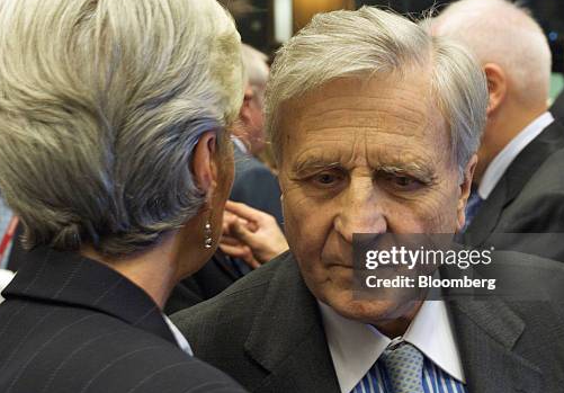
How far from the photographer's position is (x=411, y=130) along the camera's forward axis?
5.96 feet

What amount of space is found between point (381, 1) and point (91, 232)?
3.58 feet

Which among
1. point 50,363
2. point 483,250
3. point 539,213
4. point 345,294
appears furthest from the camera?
point 539,213

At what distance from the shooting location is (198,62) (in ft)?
4.86

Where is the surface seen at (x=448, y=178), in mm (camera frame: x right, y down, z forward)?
(293, -32, 1869)

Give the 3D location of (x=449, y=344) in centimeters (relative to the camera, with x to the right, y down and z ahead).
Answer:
(30, 27, 192)

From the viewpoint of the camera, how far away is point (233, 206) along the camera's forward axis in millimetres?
2978

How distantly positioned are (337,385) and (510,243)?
4.11ft

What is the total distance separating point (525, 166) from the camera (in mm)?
3378

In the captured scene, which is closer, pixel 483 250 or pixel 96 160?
pixel 96 160

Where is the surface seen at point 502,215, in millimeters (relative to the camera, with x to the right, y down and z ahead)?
(657, 57, 3162)

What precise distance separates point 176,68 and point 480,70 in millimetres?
726

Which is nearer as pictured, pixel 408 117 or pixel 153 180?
pixel 153 180

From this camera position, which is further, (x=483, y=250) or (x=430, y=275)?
(x=483, y=250)

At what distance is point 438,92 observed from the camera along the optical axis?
1851 mm

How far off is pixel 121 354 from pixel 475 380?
75 cm

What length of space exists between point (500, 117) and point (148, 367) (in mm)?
2459

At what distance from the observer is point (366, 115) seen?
181cm

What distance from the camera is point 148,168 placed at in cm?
146

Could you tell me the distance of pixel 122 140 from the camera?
1.42 m

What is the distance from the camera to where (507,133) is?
3.52 metres

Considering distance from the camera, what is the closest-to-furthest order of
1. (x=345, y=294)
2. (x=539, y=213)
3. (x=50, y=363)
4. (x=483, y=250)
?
1. (x=50, y=363)
2. (x=345, y=294)
3. (x=483, y=250)
4. (x=539, y=213)

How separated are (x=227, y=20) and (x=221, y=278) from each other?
1442 mm
